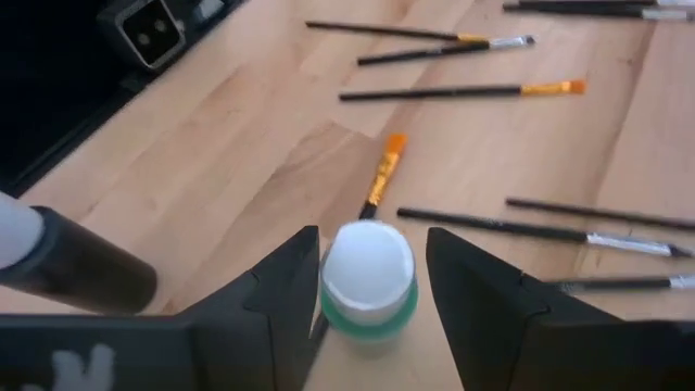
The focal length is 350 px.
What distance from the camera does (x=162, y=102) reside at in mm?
284

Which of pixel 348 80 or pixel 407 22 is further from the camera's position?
pixel 407 22

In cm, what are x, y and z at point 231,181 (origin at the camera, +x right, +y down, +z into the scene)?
(-7.6, -1.1, 23.9)

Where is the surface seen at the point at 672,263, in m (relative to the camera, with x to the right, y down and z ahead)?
(0.175, 0.035, 0.186)

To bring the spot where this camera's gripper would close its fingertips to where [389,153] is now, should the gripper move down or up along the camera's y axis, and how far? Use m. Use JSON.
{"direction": "up", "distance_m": 0.048}

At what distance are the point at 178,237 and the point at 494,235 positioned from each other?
0.631ft

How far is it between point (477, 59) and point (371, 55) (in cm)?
8.3

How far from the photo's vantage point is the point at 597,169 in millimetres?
217

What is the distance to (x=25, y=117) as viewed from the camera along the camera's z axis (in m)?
0.265

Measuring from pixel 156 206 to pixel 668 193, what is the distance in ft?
1.043

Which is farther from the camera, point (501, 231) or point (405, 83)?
point (405, 83)

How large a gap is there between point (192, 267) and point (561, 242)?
0.214 m

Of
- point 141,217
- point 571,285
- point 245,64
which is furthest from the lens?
point 245,64

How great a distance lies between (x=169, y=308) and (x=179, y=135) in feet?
0.430

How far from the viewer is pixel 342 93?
267 millimetres

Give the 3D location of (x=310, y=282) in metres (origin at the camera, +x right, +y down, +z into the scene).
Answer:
(-0.009, 0.022, 0.089)

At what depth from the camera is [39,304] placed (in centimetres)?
20.8

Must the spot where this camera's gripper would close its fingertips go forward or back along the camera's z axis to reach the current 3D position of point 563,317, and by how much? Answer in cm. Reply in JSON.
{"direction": "back", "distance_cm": 5.2}

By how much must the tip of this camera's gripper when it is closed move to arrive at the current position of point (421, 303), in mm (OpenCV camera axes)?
(31, 38, 79)

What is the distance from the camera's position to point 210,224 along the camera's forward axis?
8.81 inches

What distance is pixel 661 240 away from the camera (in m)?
0.193

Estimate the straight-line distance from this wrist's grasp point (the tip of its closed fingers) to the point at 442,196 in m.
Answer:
0.122

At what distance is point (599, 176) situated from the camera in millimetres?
215

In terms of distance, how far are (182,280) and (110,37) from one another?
19.8 centimetres

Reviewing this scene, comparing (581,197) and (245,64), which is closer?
(581,197)

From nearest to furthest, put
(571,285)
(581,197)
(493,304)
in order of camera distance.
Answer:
(493,304) → (571,285) → (581,197)

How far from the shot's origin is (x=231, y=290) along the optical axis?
0.214 feet
